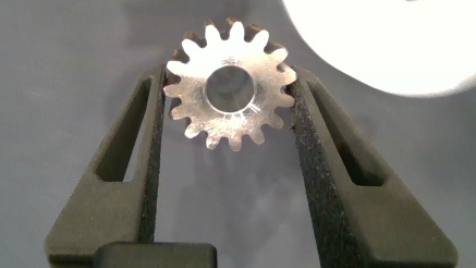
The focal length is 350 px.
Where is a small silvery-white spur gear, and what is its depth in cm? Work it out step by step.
Pixel: (241, 57)
Opposite edges: (225, 138), (235, 21)
Size in pixels = sqrt((235 - 225)**2 + (138 - 21)**2) = 117 px
Actual size ~ 3.7 cm
Depth = focal length * actual size / size in pixels = 350 * 3.7 / 117 = 11.1 cm
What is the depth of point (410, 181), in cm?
21.1
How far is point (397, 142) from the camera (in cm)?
20.4
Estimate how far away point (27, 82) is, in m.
0.18
